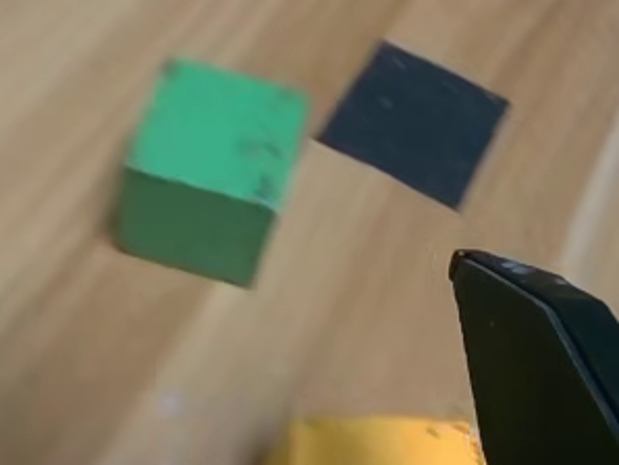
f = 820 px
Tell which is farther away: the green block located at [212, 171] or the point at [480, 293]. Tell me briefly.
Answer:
My answer is the green block located at [212, 171].
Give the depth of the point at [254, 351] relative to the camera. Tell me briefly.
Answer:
Its depth is about 0.215 m.
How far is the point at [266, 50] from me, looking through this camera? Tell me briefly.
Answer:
Approximately 0.279 m.
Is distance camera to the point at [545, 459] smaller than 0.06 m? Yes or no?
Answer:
No
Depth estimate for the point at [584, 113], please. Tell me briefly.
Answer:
Approximately 0.290 m.
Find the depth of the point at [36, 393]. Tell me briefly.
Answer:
Somewhere near 0.195 m.
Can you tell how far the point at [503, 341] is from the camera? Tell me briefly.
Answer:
0.113 m, roughly.
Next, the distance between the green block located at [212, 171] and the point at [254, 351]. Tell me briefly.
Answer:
The distance is about 0.050 m.
